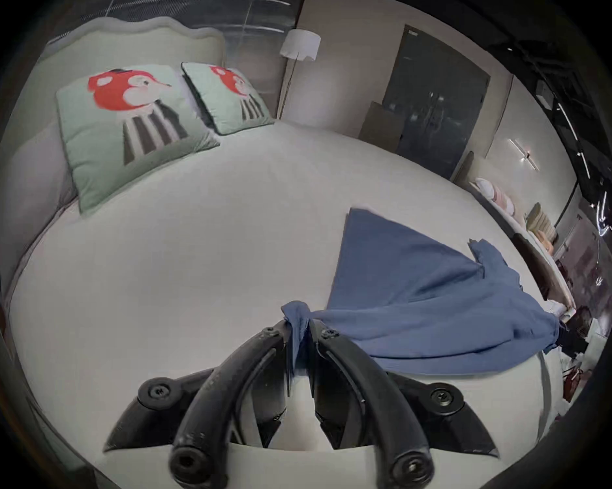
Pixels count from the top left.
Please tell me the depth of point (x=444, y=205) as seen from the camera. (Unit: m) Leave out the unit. 0.525
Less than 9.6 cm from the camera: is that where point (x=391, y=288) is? no
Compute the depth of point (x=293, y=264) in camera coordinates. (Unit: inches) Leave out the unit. 8.3
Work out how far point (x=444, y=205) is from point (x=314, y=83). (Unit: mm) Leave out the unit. 2388
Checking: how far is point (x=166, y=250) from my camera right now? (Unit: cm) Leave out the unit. 18.2
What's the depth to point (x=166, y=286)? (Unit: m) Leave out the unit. 0.152
